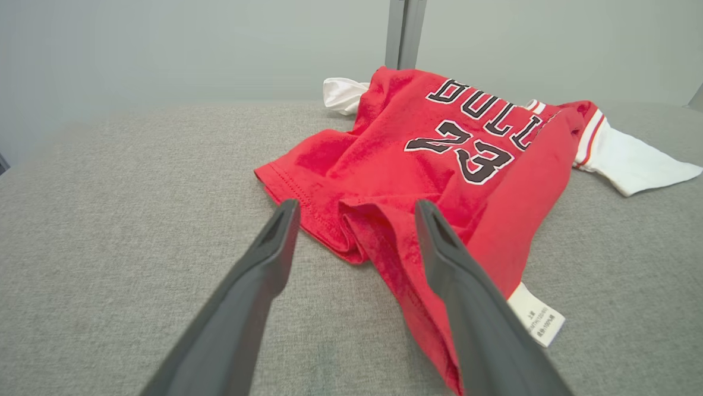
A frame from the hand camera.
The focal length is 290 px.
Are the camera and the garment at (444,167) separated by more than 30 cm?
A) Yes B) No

B)

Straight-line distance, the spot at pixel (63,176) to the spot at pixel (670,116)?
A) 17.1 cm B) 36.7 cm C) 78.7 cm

C)

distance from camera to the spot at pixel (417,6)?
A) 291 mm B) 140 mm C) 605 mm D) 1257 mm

C)

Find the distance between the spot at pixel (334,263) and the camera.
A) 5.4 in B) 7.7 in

B)

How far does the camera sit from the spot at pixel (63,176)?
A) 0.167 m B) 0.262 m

B)

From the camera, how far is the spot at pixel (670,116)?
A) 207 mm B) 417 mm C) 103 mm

B)

